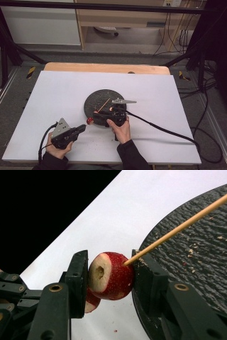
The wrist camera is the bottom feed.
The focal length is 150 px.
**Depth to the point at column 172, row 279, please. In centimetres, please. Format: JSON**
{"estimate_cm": 16.6}

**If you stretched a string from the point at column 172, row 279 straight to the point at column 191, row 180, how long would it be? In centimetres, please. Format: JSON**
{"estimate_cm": 19.8}

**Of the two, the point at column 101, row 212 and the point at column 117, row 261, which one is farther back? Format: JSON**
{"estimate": "point at column 101, row 212"}

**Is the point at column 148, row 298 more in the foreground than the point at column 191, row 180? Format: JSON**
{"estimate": true}

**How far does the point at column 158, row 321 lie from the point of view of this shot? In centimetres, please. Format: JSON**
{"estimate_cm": 13.8}

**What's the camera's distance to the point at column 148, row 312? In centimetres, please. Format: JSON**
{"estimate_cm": 7.9}

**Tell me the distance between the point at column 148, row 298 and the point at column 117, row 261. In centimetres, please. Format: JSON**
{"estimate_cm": 2.6}

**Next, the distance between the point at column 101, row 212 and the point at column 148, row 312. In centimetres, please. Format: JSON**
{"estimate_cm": 35.0}

